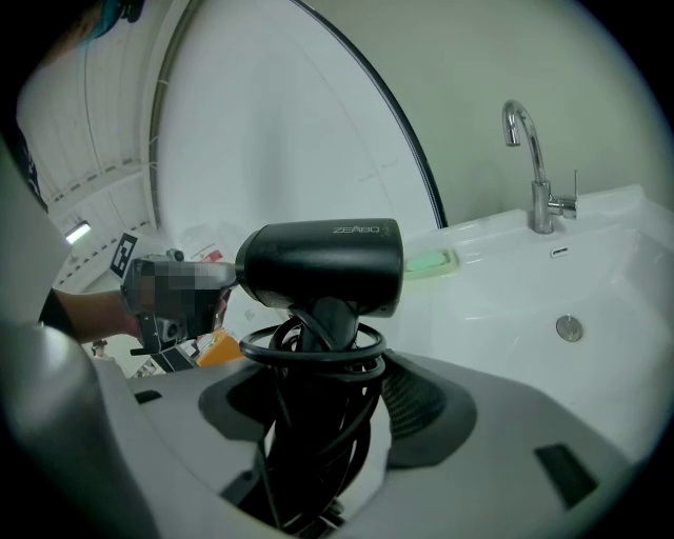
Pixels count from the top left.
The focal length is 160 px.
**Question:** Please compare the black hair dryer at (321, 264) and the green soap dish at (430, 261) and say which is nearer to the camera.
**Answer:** The black hair dryer

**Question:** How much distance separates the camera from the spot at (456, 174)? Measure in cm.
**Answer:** 36.4 cm

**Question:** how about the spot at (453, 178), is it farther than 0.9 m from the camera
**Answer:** Nope

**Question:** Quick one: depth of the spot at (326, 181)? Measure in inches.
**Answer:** 17.0 in

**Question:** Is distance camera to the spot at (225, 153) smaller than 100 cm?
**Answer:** Yep

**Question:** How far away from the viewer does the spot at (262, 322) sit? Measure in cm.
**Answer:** 87.4 cm

